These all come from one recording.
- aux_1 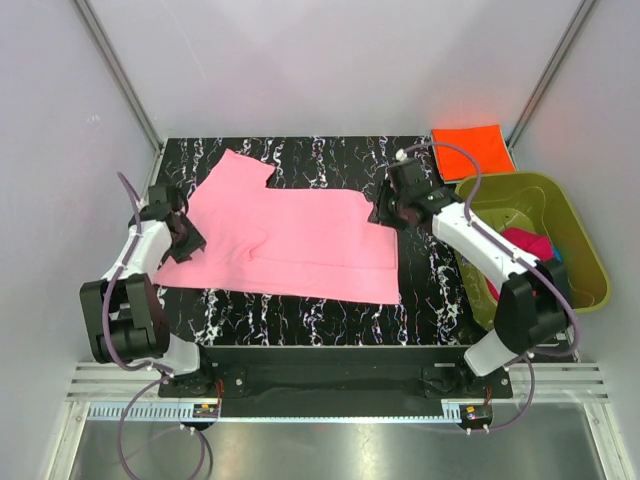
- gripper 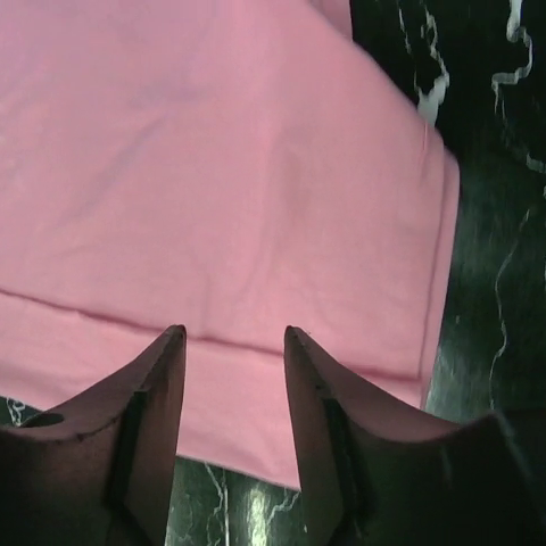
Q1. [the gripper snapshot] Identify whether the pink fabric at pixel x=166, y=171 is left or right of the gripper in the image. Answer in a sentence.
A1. Pretty sure it's left.

